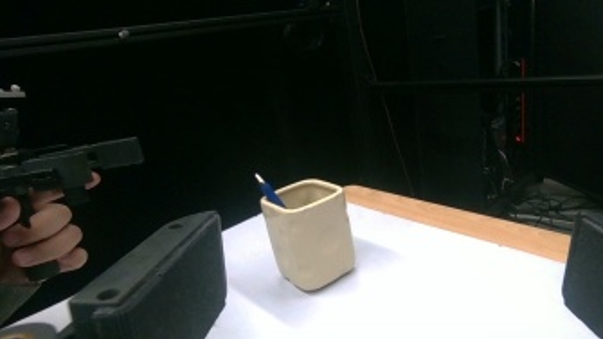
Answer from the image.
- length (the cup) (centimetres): 13.0
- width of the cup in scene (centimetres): 9.0
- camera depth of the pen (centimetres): 46.0
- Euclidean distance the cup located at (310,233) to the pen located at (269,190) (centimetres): 7.8
